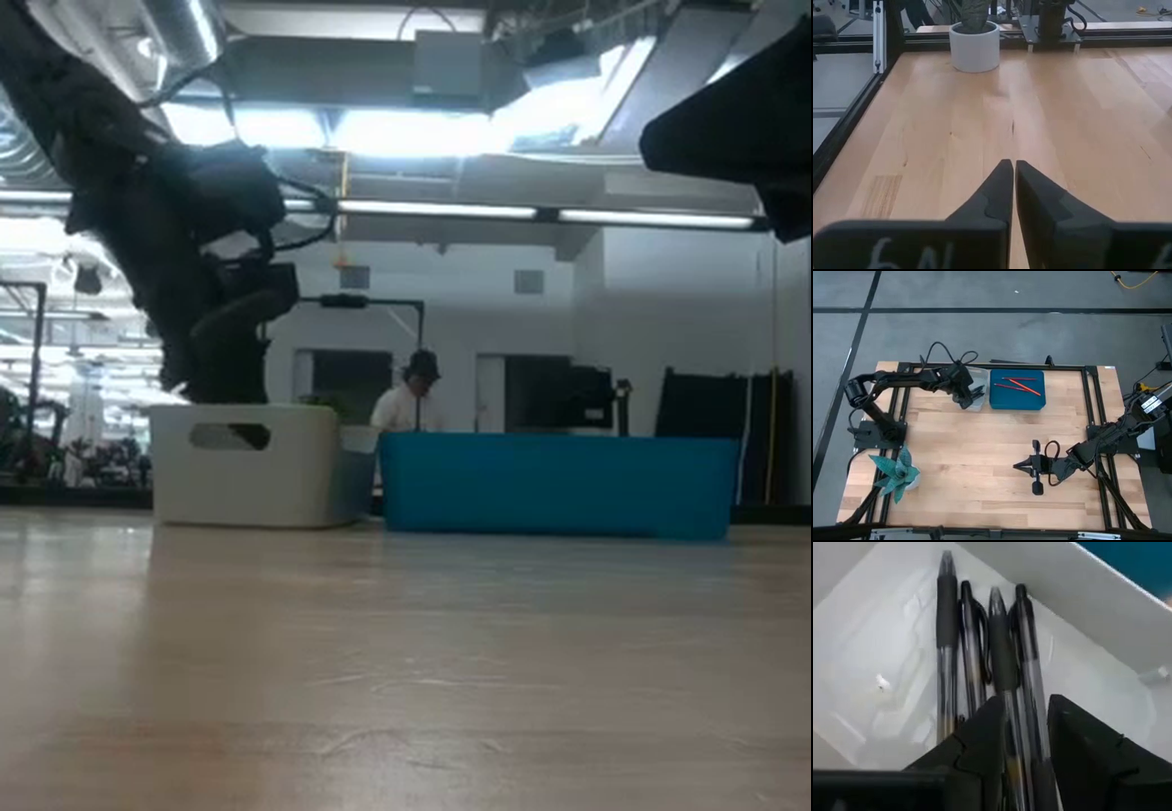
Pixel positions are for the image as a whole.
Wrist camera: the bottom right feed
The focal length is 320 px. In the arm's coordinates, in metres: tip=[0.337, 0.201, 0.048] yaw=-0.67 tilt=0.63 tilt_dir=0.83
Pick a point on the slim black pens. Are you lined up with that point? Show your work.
Slim black pens: at (972, 650)
Where the gripper would land, going straight down: (1012, 719)
Error right in the picture ~ -0.020 m
Error up in the picture ~ 0.033 m
Picture right, in the arm's axes = (cos(yaw), sin(yaw)) = (cos(-0.67), sin(-0.67)) = (0.784, -0.621)
Picture up, in the arm's axes = (-sin(yaw), cos(yaw)) = (0.621, 0.784)
Move = error right * picture right + error up * picture up = -0.020 * (0.784, -0.621) + 0.033 * (0.621, 0.784) = (0.005, 0.038) m
New position = tip + move = (0.337, 0.201) + (0.005, 0.038) = (0.342, 0.239) m
Length of the move = sqrt(0.005**2 + 0.038**2) = 0.038 m
Lined up (within 0.02 m)? 0.038 >= 0.02, so no
